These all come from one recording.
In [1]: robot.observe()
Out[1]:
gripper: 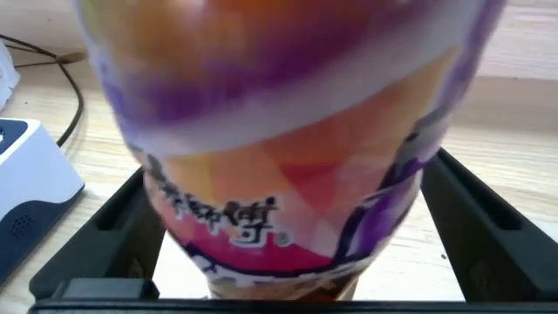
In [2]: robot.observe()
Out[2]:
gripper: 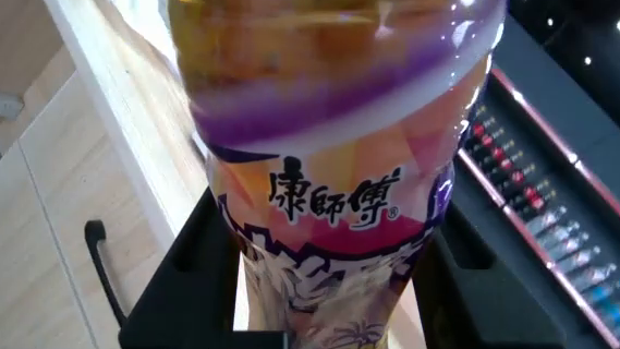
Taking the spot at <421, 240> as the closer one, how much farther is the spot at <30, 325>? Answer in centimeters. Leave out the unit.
34.2
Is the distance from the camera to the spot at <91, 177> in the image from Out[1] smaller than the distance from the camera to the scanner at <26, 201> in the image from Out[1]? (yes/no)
no
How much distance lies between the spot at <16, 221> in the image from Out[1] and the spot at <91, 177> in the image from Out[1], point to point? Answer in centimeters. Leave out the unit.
7.6
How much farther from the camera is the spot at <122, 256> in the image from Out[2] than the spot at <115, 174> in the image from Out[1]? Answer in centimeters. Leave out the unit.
9.8
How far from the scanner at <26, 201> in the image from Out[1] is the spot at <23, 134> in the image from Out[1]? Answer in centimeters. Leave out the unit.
4.3
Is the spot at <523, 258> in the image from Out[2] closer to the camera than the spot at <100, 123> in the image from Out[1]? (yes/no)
no
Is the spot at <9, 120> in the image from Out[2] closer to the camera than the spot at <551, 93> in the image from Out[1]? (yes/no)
no
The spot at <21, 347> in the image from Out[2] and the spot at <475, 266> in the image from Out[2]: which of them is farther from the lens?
spot at <21, 347> in the image from Out[2]
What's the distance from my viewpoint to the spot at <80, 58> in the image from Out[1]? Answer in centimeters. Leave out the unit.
45.1
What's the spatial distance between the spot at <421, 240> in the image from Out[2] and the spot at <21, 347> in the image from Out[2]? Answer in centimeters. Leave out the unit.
56.3
